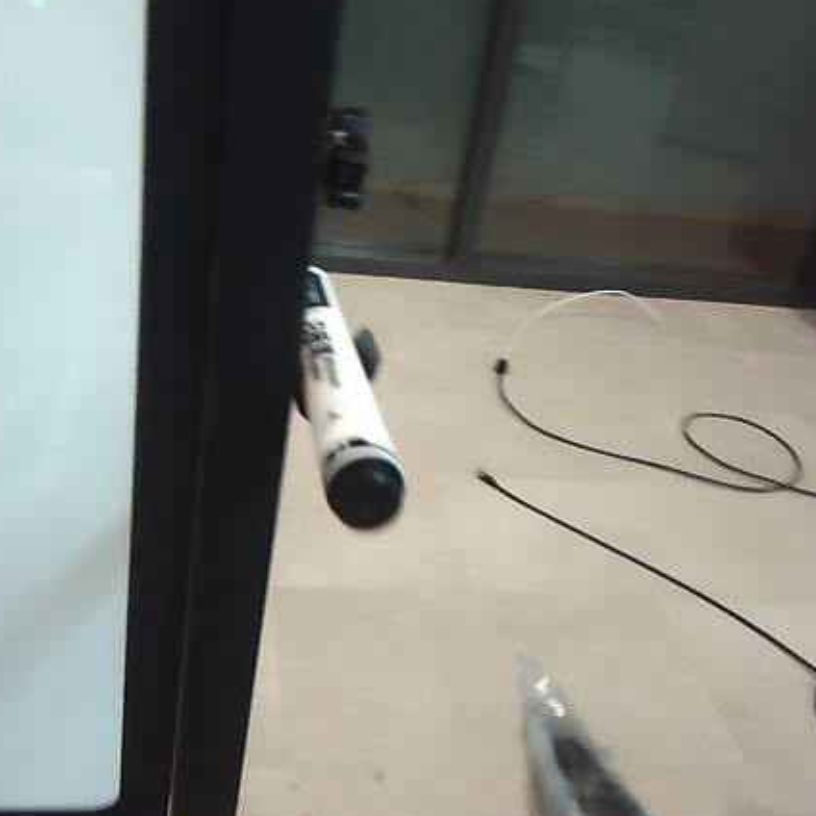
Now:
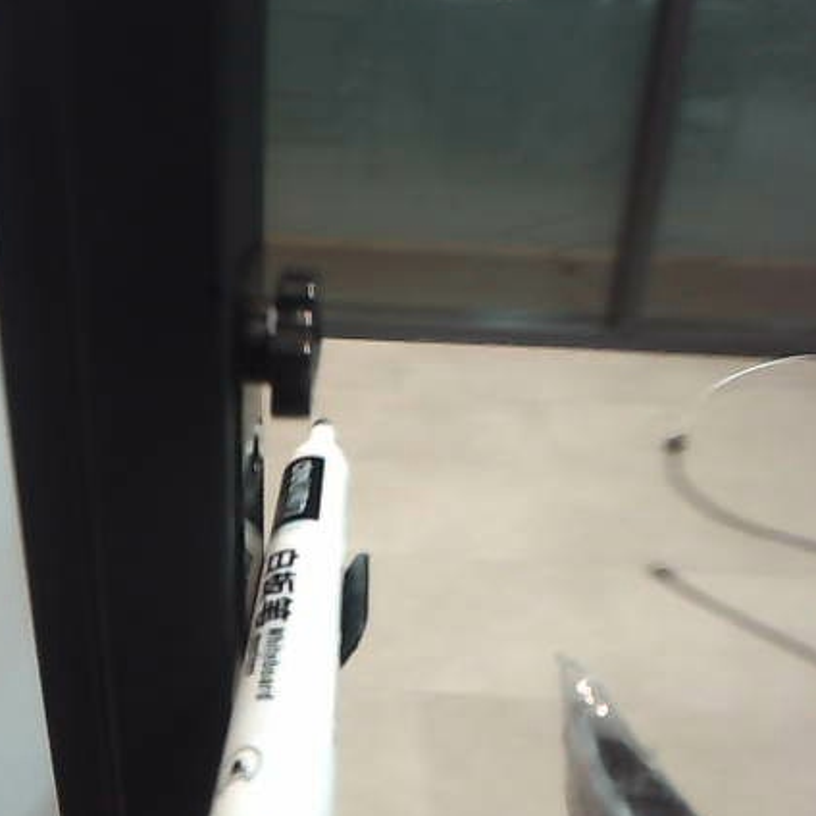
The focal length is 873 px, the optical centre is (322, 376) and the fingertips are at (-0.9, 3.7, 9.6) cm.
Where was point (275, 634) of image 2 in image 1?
[329, 359]
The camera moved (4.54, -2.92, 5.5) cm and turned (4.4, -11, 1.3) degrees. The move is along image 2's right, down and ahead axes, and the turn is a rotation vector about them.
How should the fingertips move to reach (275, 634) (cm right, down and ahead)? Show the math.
Match in image 1: (329, 359)
Lens distortion: small
Without the rotation = (329, 359) rotated by (-4.4, 11, -1.3) degrees = (500, 425)
Disparity in x = 500 - 275 = 225 px
Pixels from centre = 500 - 322 = 178 px
Depth = (focal length * move right - pixels from centre * move ahead) / disparity = (873 * 4.54 - 178 * 5.5) / 225 = (3963.42 - 979) / 225 = 2984.42 / 225 = 13.3 cm
Right of the camera = (x - centre x) * depth / focal length = (275 - 322) * 13.3 / 873 = -0.7 cm
Down from the camera = (y - centre y) * depth / focal length = (634 - 376) * 13.3 / 873 = 3.9 cm
From the fingertips = (right, down, depth) - fingertips = (-0.7, 3.9, 13.3) - (-0.9, 3.7, 9.6) = (0.2, 0.2, 3.7) cm
Is that point where the fingertips would close? no
